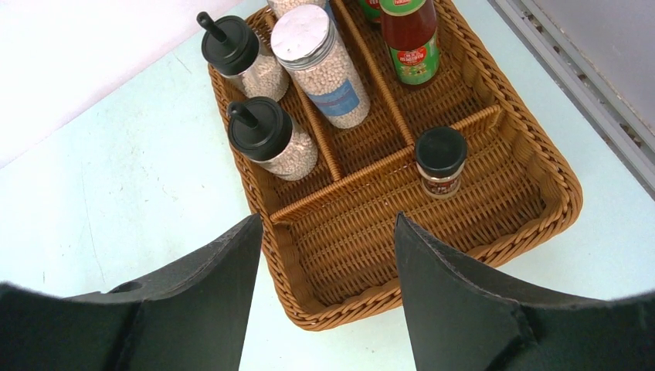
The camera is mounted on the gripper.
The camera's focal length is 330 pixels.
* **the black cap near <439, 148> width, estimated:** 0.040 m
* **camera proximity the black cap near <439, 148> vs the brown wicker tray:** the black cap
